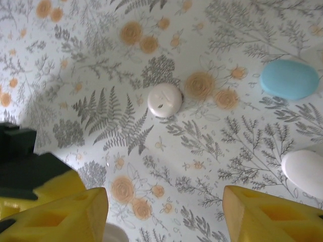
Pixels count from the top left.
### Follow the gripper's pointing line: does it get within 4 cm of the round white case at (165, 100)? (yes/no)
Yes

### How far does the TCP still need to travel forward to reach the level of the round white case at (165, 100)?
0.189 m.

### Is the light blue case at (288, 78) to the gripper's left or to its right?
Pretty sure it's right.

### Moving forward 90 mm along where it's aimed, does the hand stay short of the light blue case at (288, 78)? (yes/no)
Yes

